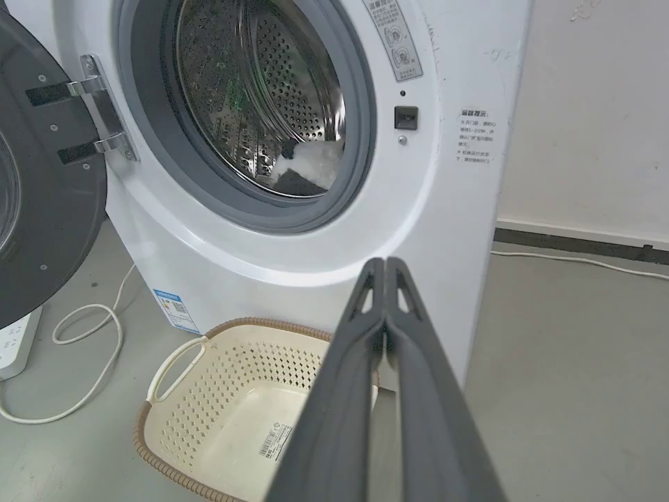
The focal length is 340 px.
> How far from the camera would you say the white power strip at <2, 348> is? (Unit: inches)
Around 31.2 inches
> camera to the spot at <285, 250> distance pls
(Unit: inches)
Around 19.8 inches
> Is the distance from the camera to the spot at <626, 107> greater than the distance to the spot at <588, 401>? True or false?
True
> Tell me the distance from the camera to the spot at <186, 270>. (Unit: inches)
Around 24.1 inches
